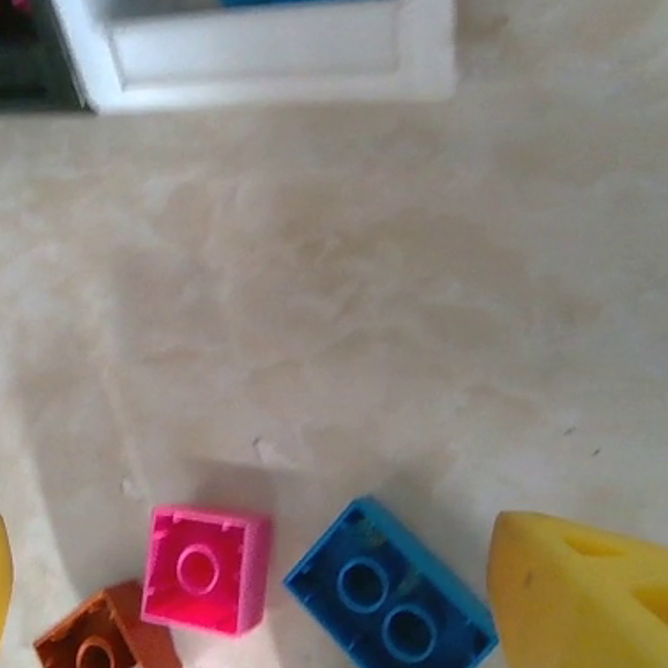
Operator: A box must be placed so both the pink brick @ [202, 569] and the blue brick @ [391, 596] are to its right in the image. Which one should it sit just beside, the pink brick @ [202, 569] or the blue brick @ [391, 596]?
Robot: The pink brick
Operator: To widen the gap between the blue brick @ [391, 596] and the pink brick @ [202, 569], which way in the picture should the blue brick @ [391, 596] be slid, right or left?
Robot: Right
